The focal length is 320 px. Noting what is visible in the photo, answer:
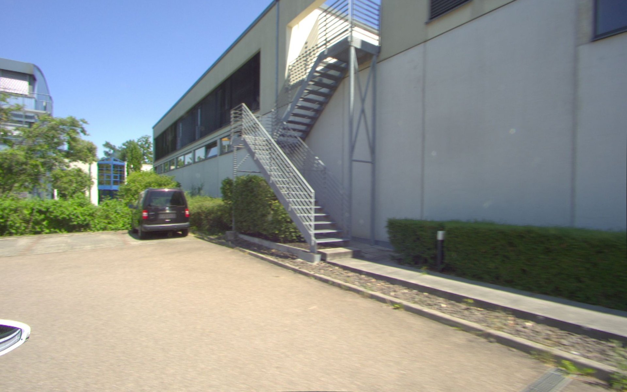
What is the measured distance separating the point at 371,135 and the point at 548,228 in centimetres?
489

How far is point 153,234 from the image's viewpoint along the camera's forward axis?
13.0 meters

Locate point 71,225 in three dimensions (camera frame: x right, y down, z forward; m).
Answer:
(-10.47, 0.98, 13.82)

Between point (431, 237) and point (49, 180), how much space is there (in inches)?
707

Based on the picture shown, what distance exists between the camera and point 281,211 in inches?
339

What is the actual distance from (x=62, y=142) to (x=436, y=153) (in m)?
18.9

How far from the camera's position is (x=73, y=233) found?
13453 millimetres

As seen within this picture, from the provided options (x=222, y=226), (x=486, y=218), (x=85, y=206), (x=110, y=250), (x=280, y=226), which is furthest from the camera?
(x=85, y=206)

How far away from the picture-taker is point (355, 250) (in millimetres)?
7273

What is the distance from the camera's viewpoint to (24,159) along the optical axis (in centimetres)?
1433

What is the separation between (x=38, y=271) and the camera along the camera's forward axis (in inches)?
267

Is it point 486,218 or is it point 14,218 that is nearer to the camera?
point 486,218

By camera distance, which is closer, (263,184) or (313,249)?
(313,249)

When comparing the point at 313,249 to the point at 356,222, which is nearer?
the point at 313,249

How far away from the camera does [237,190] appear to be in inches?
414

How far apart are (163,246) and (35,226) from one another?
25.3 feet

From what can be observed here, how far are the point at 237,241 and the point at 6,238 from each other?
895cm

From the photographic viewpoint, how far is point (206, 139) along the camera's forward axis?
836 inches

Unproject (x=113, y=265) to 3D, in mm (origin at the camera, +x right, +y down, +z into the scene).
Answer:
(-4594, 1401, 7337)

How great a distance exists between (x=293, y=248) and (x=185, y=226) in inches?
240

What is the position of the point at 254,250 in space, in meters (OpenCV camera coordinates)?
(-1.65, 1.29, 8.95)

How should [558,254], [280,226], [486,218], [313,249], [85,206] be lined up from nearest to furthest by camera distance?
[558,254] < [486,218] < [313,249] < [280,226] < [85,206]

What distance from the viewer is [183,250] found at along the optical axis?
935 centimetres
